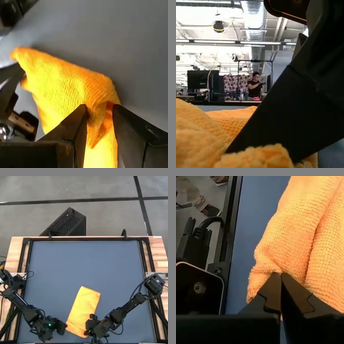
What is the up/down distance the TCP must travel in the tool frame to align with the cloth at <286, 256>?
Approximately 0.016 m up.
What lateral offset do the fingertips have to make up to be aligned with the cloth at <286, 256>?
About 0.005 m right, I think.
